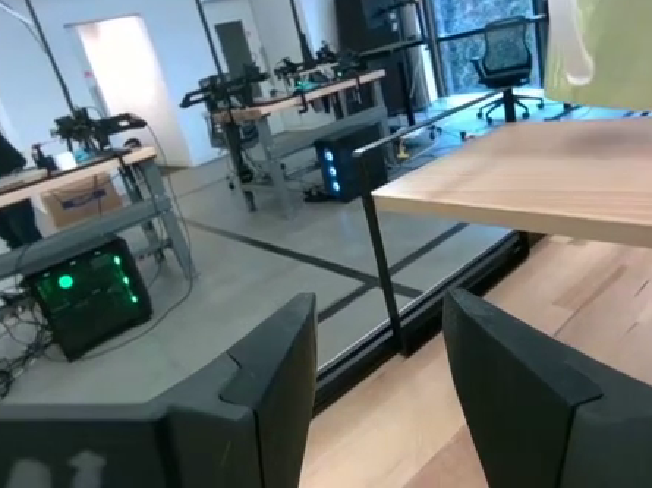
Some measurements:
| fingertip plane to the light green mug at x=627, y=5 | 0.189 meters. |
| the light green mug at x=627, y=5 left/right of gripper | Right. |
